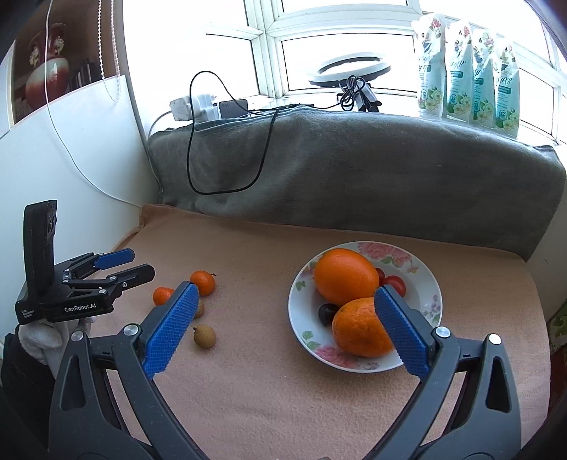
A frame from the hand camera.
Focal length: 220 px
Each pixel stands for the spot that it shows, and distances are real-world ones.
Euclidean distance the spot at [104, 165] to the spot at [253, 363] - 48.2 cm
range to the spot at [422, 339] - 6.1 cm
distance from the spot at [186, 295] to the spot at [391, 296] - 10.0 cm
distance from camera to the spot at [186, 295] - 9.6 cm
depth at the spot at [364, 110] - 25.7 cm
the spot at [104, 165] farther than the spot at [142, 301] by - 6.3 cm
d(the spot at [364, 110], the spot at [422, 339]) - 28.4 cm
the spot at [253, 363] camera depth - 20.1 cm
